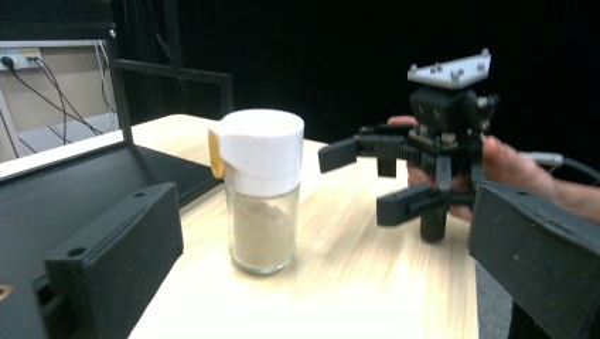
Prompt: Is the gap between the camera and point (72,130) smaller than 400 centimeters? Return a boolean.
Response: True

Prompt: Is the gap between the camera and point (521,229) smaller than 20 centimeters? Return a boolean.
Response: True

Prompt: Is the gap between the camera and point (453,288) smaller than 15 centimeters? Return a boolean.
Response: False

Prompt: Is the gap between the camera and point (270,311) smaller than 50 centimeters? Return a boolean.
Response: True

